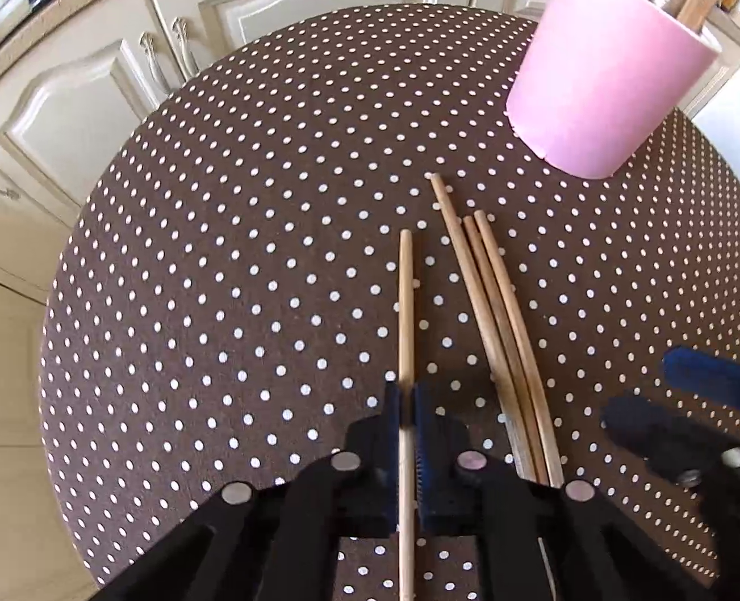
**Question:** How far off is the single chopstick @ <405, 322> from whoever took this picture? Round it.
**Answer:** About 0.13 metres.

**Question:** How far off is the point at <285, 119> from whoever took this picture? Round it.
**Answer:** About 0.17 metres.

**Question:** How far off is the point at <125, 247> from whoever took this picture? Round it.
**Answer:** About 0.15 metres.

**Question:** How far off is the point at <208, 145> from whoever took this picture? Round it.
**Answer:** About 0.16 metres.

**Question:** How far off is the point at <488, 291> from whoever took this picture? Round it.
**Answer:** About 0.13 metres.

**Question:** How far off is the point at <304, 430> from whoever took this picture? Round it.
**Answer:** About 0.12 metres.

